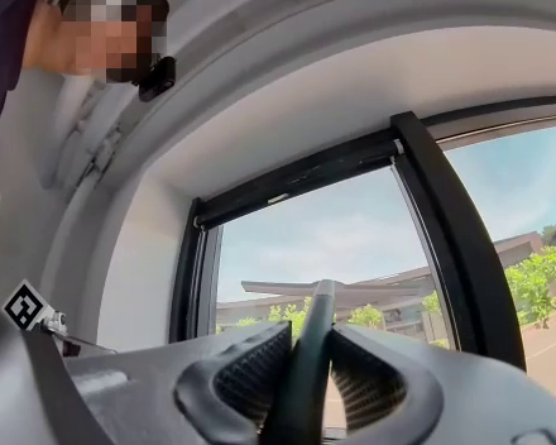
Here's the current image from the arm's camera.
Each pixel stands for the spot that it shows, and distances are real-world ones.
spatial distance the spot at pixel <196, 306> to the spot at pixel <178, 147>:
528 mm
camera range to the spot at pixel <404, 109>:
450 mm
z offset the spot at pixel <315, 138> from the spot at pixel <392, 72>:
191 mm
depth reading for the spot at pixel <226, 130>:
560 mm
